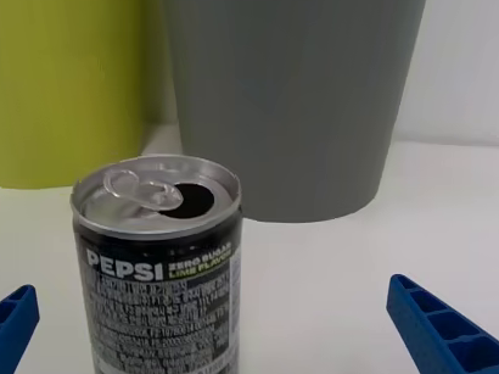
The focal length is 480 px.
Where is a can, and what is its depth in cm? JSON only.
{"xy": [160, 261], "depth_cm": 12.7}
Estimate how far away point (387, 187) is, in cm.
38.0
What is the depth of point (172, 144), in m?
0.467
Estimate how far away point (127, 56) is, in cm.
38.1
